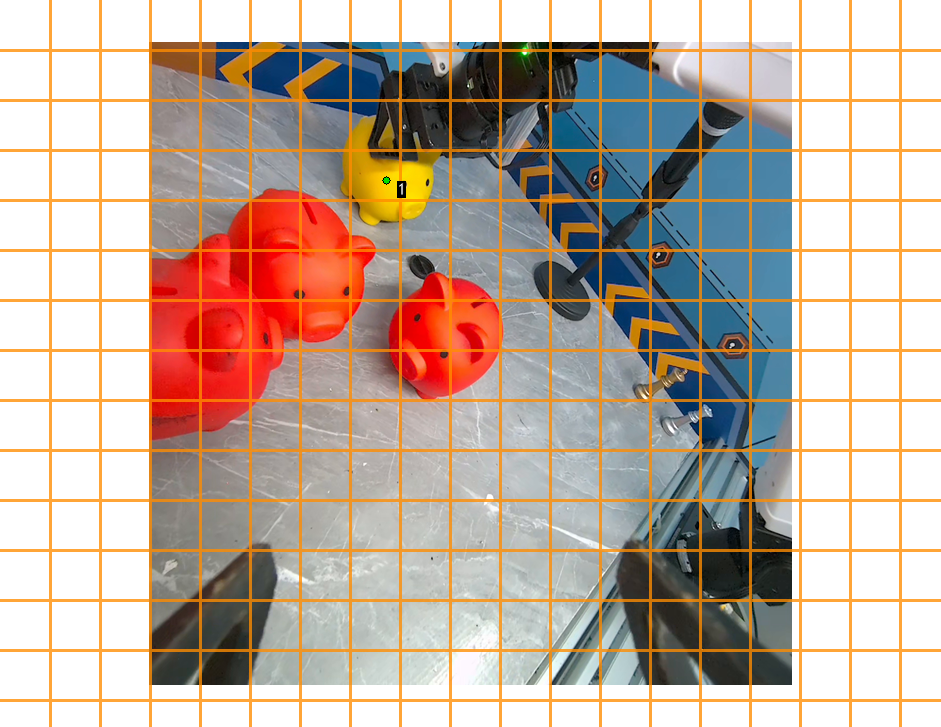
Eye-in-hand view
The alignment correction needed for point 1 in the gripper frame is 7.2 cm to the left and 7.2 cm up.
